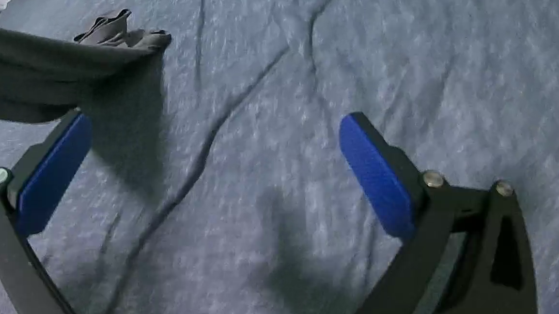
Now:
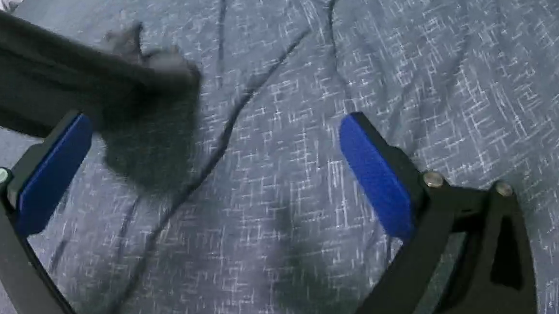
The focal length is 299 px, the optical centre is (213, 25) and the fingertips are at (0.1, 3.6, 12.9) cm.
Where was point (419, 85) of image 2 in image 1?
[401, 108]
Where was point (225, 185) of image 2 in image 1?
[203, 206]
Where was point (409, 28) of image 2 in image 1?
[392, 45]
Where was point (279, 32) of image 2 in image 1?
[257, 49]
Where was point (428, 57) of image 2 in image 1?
[412, 75]
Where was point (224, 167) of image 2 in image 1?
[201, 188]
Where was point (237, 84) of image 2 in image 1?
[214, 104]
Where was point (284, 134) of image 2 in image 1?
[262, 155]
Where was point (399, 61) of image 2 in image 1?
[381, 80]
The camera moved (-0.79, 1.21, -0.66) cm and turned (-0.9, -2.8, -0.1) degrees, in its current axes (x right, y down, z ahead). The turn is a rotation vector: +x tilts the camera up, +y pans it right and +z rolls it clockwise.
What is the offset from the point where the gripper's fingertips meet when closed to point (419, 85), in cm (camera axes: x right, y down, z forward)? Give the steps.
In image 1: (401, 108)
Lens distortion: too large to triangulate
Depth by eye ~ 18.1 cm
Right of the camera ~ 15.4 cm
Down from the camera ~ 4.5 cm
From the fingertips = (right, down, depth) - fingertips = (15.4, 4.5, 18.1) - (0.1, 3.6, 12.9) = (15.3, 0.9, 5.2) cm
If I closed now, would that point be between the fingertips? no
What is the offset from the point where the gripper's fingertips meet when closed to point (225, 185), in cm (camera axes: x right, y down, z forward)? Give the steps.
In image 1: (203, 206)
Lens distortion: too large to triangulate
Depth by eye ~ 21.1 cm
Right of the camera ~ 1.0 cm
Down from the camera ~ 12.6 cm
From the fingertips = (right, down, depth) - fingertips = (1.0, 12.6, 21.1) - (0.1, 3.6, 12.9) = (0.9, 9.0, 8.2) cm
If I closed now, would that point be between the fingertips? no
